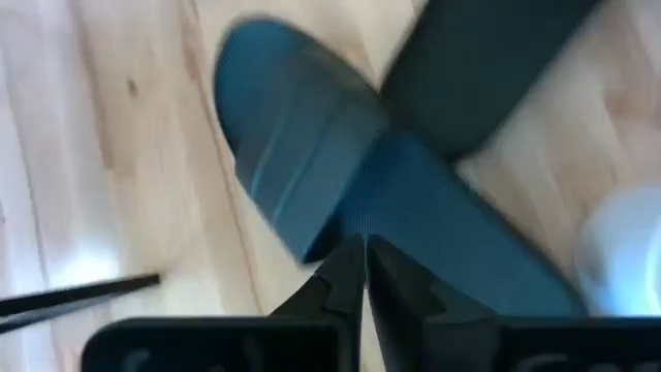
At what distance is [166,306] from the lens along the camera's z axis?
270 mm

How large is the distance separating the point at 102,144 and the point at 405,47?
0.917 ft

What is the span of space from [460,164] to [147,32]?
303 millimetres

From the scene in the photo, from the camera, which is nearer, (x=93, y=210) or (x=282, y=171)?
(x=282, y=171)

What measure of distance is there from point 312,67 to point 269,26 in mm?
52

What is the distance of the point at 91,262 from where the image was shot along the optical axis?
0.29 m

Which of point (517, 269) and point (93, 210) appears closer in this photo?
point (517, 269)

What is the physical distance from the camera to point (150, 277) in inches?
10.66

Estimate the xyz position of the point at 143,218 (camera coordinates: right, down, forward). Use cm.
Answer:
(-16.4, 2.5, 28.6)

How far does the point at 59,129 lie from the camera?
0.32m

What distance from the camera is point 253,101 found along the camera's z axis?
0.22 metres

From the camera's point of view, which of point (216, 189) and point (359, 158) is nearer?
point (359, 158)

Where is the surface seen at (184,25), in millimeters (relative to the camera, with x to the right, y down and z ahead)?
(-135, -149, 301)

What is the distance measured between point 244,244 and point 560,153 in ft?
0.76

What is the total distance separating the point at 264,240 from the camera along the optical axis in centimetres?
25.6

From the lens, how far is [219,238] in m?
0.27

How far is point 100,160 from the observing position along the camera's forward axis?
0.999 feet
